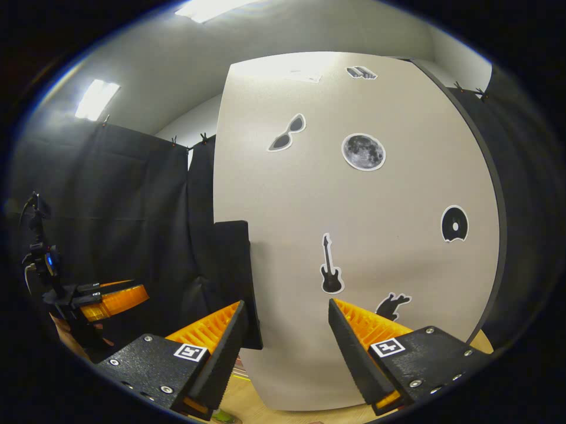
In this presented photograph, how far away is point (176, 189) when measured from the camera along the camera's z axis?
991 millimetres

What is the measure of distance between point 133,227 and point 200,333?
1194 millimetres

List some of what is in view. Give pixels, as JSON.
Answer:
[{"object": "nearly closed cabinet door", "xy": [358, 235]}]

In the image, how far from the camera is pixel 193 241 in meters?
0.86

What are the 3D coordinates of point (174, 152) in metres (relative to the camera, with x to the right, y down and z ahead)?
(-0.733, -0.461, 1.078)

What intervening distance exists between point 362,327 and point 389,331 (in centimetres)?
1.9

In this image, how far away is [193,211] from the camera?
0.89 metres

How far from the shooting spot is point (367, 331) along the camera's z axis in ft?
0.28

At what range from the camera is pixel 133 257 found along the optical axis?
84.3cm

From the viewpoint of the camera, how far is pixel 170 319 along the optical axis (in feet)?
2.64

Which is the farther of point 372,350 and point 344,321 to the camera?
point 344,321

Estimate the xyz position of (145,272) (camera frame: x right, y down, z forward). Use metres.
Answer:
(-0.827, 0.408, 0.859)

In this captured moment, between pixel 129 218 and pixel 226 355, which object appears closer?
pixel 226 355

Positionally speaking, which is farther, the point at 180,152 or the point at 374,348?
the point at 180,152

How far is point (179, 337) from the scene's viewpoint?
0.08m

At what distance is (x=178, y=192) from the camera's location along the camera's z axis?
39.81 inches

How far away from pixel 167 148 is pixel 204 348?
137.7 cm

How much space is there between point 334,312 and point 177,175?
3.841ft
